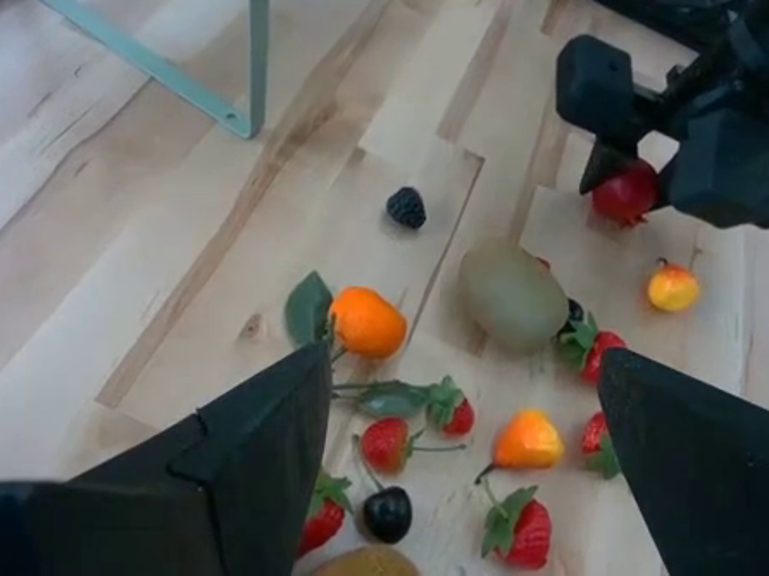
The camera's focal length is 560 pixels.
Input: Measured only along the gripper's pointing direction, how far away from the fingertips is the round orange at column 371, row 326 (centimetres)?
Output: About 16.2 cm along the axis.
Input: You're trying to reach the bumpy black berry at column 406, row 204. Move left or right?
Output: Left, I think.
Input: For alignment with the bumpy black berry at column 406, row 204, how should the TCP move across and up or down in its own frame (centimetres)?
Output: The gripper should go 1.8 cm left and 2.6 cm down.
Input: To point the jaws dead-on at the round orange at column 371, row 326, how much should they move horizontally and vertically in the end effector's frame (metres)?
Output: Aligning the claw with the round orange at column 371, row 326 in the gripper frame takes 0.034 m left and 0.069 m down.
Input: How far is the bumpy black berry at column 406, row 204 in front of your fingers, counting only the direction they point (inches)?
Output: Estimated 10.0 in.
